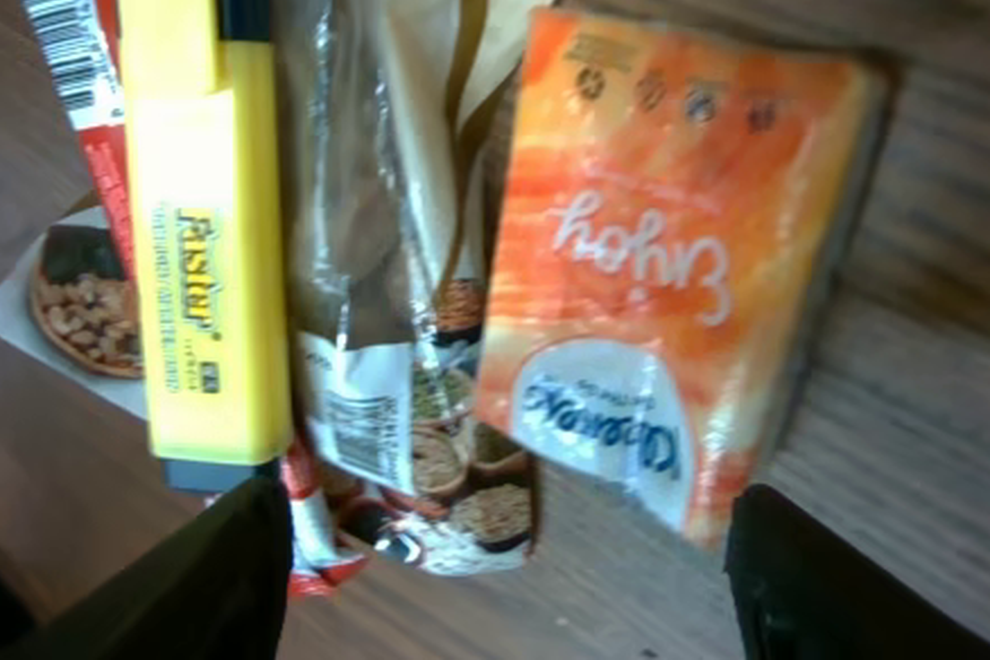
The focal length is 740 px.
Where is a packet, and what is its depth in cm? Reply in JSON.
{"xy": [690, 139], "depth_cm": 10.2}
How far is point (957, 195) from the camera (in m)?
0.11
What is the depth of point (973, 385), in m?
0.11
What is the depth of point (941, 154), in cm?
11.0
